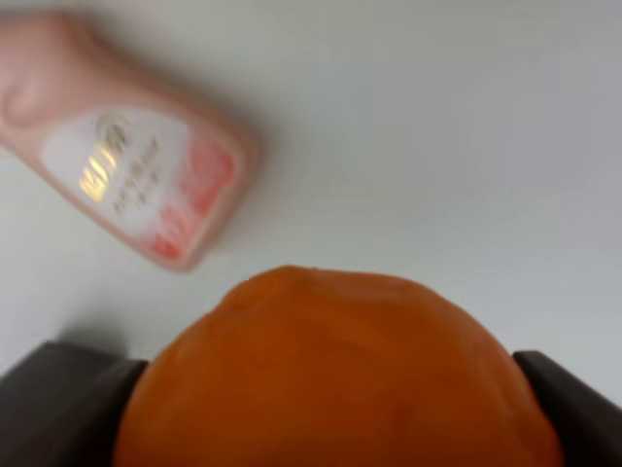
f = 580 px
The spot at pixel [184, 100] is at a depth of 0.213 meters.
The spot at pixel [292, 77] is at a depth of 0.220 meters.
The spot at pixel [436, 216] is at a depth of 0.230 meters.
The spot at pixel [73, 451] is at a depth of 0.100 meters.
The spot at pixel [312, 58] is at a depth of 0.219 meters.
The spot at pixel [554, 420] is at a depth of 0.114 meters.
